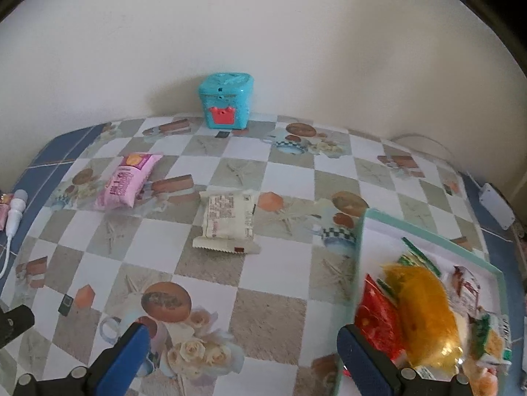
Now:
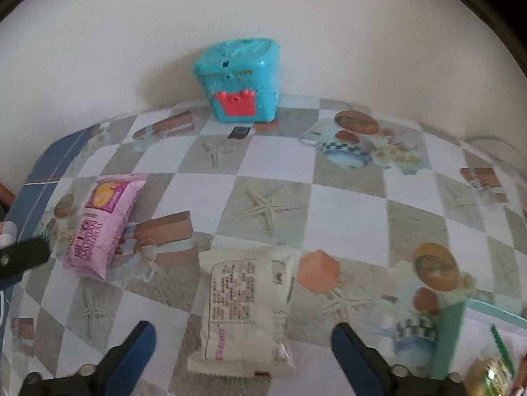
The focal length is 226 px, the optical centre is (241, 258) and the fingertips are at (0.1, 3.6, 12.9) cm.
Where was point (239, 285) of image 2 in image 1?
[225, 201]
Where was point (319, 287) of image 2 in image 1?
[270, 208]
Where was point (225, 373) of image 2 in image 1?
[216, 248]
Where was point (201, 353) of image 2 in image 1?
[203, 234]
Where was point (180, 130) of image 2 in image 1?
[181, 131]
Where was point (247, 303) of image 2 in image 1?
[229, 208]
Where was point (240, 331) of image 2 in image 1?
[226, 221]
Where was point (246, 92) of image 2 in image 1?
[230, 108]
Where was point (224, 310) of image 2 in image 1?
[216, 212]
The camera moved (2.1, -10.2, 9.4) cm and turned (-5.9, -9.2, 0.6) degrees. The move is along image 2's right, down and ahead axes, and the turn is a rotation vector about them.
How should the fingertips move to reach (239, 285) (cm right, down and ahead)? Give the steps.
Same point in image 1: (225, 201)
Lens distortion: small
Without the rotation = (225, 201) rotated by (5.9, 9.2, -0.6) degrees = (261, 175)
Shift in y = 175 − 285 = -110 px
Pixels from centre = 175 − 258 = -83 px
Depth = (focal length × move down − pixels from centre × move ahead) / shift = (226 × (-10.2) − (-83) × 9.4) / (-110) = (-2305.2 − (-780.2)) / (-110) = -1525 / (-110) = 13.9 cm
Right of the camera = (x − centre x) × depth / focal length = (239 − 241) × 13.9 / 226 = -0.1 cm
Down from the camera = (y − centre y) × depth / focal length = (285 − 258) × 13.9 / 226 = 1.7 cm
Offset = (right, down, depth) − fingertips = (-0.1, 1.7, 13.9) − (0.1, 3.6, 12.9) = (-0.2, -1.9, 1.0) cm
Between the fingers? maybe
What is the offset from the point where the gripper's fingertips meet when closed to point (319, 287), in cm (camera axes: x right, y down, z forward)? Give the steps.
Same point in image 1: (270, 208)
Lens distortion: small
Without the rotation = (270, 208) rotated by (5.9, 9.2, -0.6) degrees = (309, 180)
Shift in y = 180 − 287 = -107 px
Pixels from centre = 180 − 258 = -78 px
Depth = (focal length × move down − pixels from centre × move ahead) / shift = (226 × (-10.2) − (-78) × 9.4) / (-107) = (-2305.2 − (-733.2)) / (-107) = -1572 / (-107) = 14.7 cm
Right of the camera ≈ 5.4 cm
Down from the camera ≈ 2.0 cm
Offset = (right, down, depth) − fingertips = (5.4, 2.0, 14.7) − (0.1, 3.6, 12.9) = (5.3, -1.6, 1.8) cm
Between the fingers? no
